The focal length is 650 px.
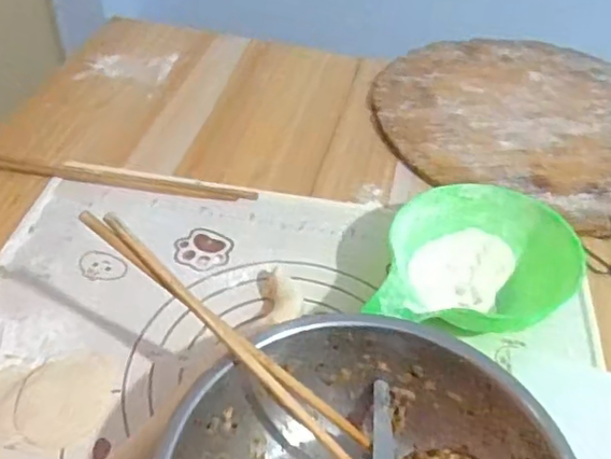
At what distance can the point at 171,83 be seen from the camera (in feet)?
2.492

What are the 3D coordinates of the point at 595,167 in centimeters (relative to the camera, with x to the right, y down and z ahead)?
(30.1, -6.4, 67.8)

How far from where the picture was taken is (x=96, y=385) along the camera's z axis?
0.464 m

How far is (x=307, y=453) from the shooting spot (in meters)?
0.439

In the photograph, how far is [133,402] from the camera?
458 mm

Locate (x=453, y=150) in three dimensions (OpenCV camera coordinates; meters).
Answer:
(0.154, -0.083, 0.679)

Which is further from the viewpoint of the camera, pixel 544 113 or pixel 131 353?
pixel 544 113

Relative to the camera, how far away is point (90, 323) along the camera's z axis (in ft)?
1.645

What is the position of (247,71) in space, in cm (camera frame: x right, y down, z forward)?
(-7.0, -19.2, 78.6)

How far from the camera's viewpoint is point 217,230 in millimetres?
587

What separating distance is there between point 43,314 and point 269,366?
21.6 centimetres

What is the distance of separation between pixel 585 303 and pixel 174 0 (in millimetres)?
975

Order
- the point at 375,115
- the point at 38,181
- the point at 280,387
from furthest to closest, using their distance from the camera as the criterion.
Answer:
the point at 375,115 → the point at 38,181 → the point at 280,387

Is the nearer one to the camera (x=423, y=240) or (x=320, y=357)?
(x=320, y=357)

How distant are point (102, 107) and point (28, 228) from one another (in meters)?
0.200

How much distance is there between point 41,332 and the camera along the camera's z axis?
49.4 centimetres

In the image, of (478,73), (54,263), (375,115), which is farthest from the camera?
(478,73)

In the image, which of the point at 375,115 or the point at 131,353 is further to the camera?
the point at 375,115

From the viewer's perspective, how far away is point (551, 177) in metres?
0.658

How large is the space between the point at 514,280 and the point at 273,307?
0.205 meters

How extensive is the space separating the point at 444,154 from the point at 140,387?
38.7cm

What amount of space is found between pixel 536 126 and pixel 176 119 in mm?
400

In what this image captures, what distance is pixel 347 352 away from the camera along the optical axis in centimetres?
44.5
